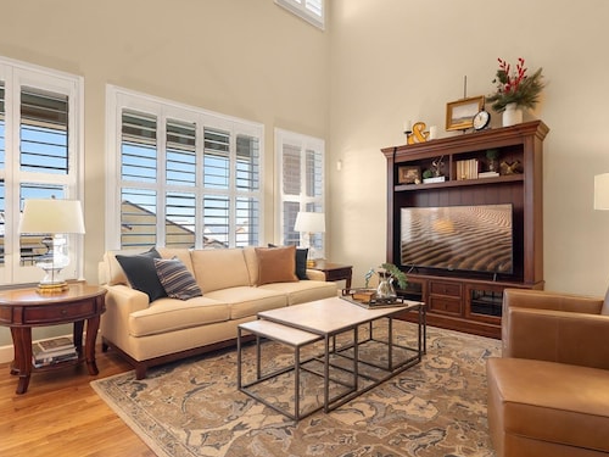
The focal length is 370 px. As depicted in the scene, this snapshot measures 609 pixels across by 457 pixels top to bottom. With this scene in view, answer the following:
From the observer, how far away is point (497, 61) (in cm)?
409

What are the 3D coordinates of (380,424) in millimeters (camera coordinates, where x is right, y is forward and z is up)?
(415, 2052, -1067)

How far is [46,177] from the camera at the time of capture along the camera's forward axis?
3.10m

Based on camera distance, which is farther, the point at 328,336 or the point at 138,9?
the point at 138,9

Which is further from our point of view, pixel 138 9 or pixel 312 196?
pixel 312 196

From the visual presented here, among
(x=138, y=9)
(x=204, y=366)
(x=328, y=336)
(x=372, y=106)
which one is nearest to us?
(x=328, y=336)

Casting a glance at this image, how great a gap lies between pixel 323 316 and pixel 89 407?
154 centimetres

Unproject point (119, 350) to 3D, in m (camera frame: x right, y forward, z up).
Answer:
(-1.43, 2.88, -0.94)

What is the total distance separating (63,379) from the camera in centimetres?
264

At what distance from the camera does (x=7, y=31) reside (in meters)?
2.90

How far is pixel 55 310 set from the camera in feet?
8.14

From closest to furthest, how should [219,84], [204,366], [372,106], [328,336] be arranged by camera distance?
[328,336] → [204,366] → [219,84] → [372,106]

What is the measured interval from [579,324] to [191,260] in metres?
3.05

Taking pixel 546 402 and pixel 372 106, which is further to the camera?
pixel 372 106

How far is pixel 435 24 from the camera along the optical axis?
456 centimetres

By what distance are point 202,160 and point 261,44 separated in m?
1.82

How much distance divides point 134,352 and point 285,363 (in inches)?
43.7

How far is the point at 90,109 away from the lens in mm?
3330

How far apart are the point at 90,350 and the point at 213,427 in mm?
1257

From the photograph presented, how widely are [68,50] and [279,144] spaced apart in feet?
8.30

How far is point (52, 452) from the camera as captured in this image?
1.81 meters

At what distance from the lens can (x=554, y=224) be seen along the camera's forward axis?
3.77 meters

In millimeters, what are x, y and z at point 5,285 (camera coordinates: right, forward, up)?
(-2361, 2920, -449)
